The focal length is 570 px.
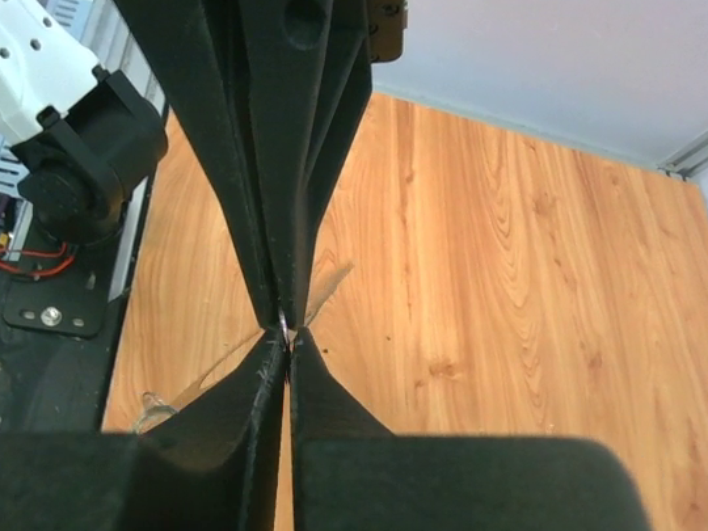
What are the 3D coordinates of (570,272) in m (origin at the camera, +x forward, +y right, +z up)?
(0.642, 0.238, -0.007)

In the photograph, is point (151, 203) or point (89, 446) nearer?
point (89, 446)

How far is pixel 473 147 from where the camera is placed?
0.672 metres

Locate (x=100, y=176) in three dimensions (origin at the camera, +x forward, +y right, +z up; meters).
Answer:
(0.331, -0.154, 0.054)

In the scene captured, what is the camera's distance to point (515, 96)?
2.423 ft

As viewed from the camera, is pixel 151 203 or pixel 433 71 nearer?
pixel 151 203

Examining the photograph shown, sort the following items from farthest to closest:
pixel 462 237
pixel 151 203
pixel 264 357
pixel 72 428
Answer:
pixel 462 237, pixel 151 203, pixel 72 428, pixel 264 357

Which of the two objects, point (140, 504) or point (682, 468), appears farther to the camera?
point (682, 468)

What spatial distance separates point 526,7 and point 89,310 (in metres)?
0.544

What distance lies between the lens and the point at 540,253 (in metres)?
0.637

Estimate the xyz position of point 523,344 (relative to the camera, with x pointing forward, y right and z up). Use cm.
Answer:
(57.1, 16.7, -7.8)

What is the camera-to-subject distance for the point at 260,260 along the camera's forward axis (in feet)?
0.447

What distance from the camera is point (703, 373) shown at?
0.652 meters

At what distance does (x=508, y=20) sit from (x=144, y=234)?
1.512 ft

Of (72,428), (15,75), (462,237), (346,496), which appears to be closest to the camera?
(346,496)

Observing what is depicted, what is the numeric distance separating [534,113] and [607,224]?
179 millimetres

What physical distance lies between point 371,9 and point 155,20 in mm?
61

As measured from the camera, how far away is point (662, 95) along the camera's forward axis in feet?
2.432

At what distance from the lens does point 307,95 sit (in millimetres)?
112

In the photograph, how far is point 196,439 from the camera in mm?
75

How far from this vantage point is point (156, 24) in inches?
4.04

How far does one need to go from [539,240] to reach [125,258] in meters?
0.440

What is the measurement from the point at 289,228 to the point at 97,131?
0.858 feet
